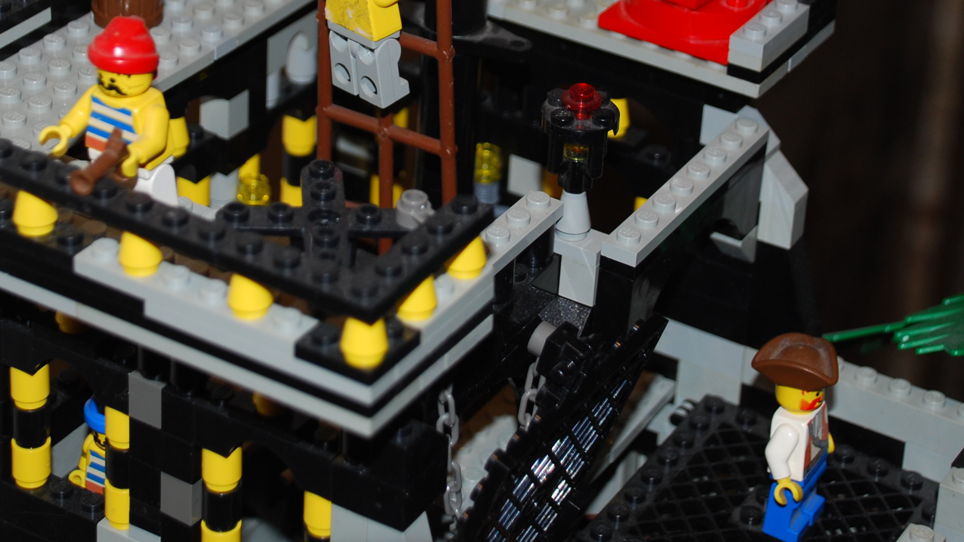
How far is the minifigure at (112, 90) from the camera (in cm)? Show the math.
Edge pixels: (123, 16), (124, 176)
Physical span: about 3.0 cm
Span in the image = sqrt((124 - 123)^2 + (176 - 16)^2) = 160 px
Focal length: about 2680 px
Distance = focal length * physical span / span in the image = 2680 * 3.0 / 160 = 50.2 cm
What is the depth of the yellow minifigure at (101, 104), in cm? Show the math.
Edge pixels: (123, 16), (123, 176)
Physical span: about 3.0 cm
Span in the image = 176 - 16 = 160 px
Distance = focal length * physical span / span in the image = 2680 * 3.0 / 160 = 50.2 cm
